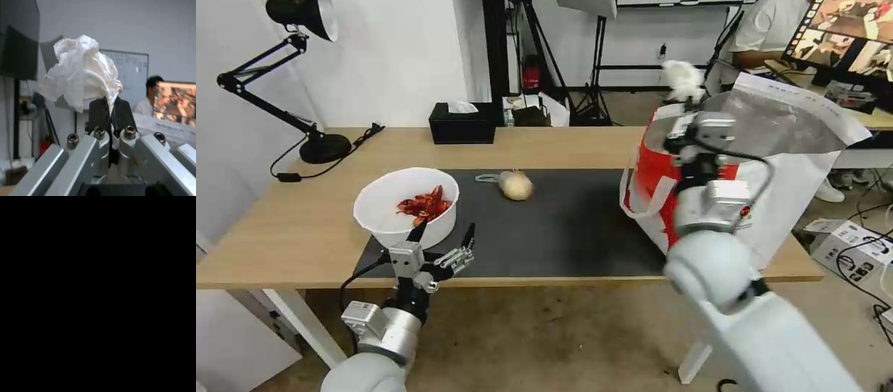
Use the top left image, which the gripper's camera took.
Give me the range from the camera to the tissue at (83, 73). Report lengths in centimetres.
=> About 12.7 cm.
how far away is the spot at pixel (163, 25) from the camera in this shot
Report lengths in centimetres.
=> About 298.2 cm.
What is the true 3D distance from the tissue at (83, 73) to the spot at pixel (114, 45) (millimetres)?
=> About 2911 mm.
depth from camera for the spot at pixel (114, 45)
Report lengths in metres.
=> About 2.886 m.
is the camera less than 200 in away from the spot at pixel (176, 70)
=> Yes.
